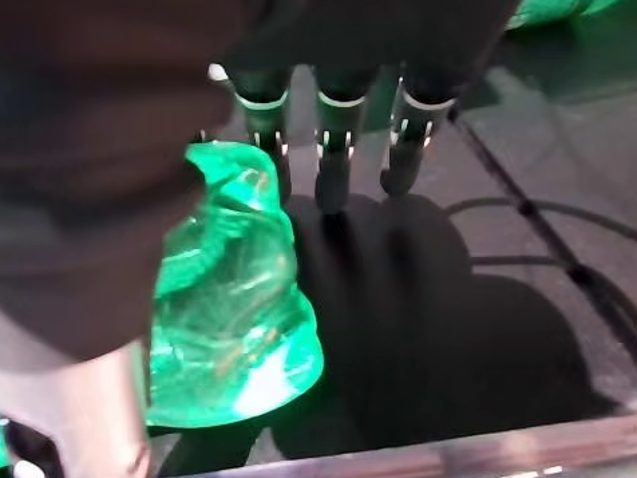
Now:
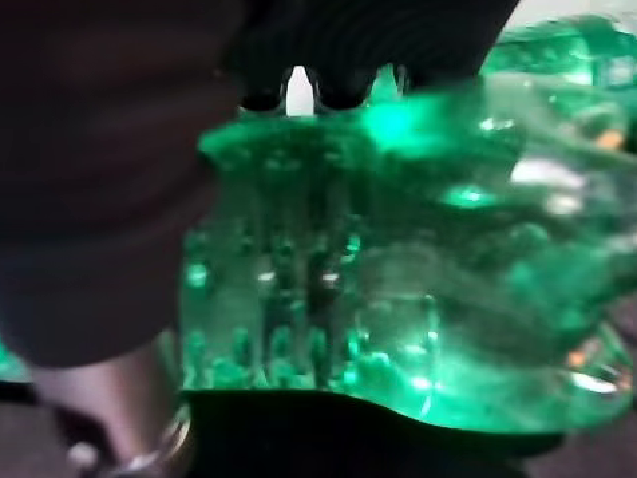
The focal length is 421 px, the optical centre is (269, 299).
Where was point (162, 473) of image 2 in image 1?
on the gripper
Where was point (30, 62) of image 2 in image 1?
on the gripper
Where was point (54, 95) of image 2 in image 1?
on the gripper
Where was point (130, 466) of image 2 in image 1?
on the gripper
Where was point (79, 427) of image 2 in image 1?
on the gripper
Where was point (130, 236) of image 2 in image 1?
on the gripper
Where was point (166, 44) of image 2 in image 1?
on the gripper
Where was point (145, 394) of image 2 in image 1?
on the gripper
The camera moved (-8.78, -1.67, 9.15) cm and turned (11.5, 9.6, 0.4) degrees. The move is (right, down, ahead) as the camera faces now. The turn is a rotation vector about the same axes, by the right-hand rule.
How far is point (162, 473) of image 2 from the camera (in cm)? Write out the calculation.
Same point in image 1: it moves with the camera, so can't triangulate
Estimated depth ≈ 9.6 cm
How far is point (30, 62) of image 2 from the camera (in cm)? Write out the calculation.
Same point in image 1: it moves with the camera, so can't triangulate
Estimated depth ≈ 3.9 cm
